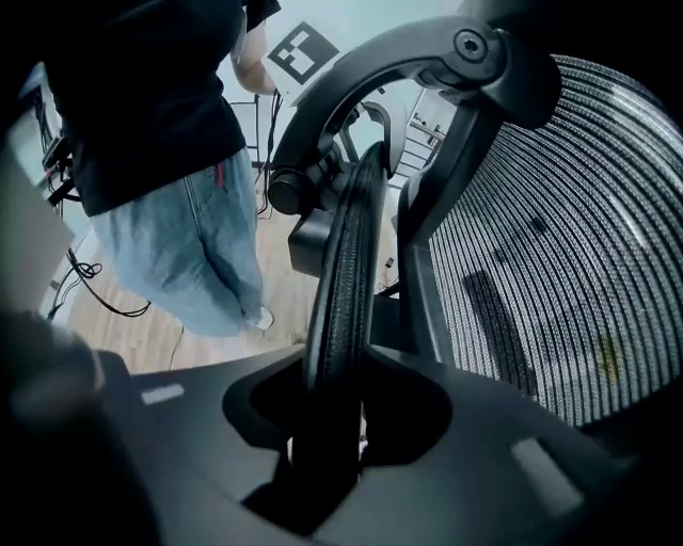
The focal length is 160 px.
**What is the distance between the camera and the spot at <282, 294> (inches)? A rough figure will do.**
approximately 41 inches

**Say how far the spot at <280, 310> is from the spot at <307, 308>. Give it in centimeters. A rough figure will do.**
approximately 18 centimeters

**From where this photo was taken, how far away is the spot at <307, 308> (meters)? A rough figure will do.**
approximately 1.05 meters

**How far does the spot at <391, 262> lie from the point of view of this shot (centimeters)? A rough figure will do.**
approximately 140 centimeters

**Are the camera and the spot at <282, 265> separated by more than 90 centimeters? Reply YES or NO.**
YES

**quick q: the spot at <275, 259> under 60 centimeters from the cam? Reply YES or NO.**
NO

